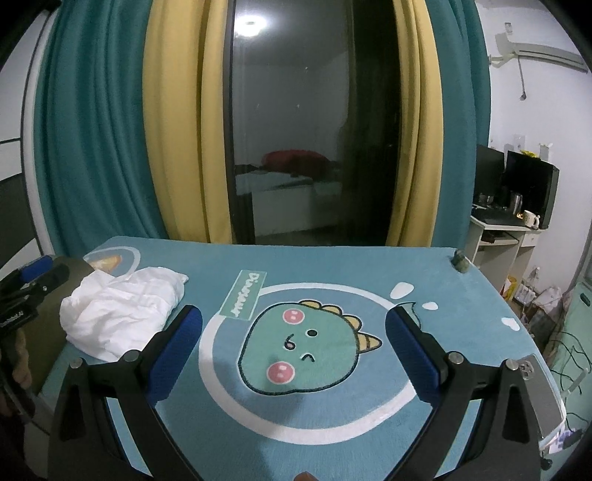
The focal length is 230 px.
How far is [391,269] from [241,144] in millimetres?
669

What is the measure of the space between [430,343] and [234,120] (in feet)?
2.774

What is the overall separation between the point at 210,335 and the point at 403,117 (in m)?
0.933

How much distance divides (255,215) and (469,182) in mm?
981

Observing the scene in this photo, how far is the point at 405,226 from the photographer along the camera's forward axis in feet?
2.763

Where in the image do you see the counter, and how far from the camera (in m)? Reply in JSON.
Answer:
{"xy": [333, 426], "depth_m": 0.191}

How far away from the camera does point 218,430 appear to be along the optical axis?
0.605 ft

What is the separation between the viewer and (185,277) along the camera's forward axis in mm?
441

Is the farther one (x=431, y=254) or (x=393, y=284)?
(x=431, y=254)

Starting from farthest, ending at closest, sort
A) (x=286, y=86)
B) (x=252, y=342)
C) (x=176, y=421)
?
1. (x=286, y=86)
2. (x=252, y=342)
3. (x=176, y=421)

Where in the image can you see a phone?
(540,392)

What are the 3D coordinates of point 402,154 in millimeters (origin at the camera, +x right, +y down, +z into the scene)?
(423, -358, 775)

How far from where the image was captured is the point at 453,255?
19.89 inches

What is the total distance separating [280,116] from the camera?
82.6 centimetres

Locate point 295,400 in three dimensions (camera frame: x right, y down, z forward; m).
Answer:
(0.001, 0.187, 0.226)

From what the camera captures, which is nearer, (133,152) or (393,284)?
(393,284)

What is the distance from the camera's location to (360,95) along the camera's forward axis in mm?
934

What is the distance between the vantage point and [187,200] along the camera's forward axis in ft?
2.011

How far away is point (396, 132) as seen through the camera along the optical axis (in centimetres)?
82.9
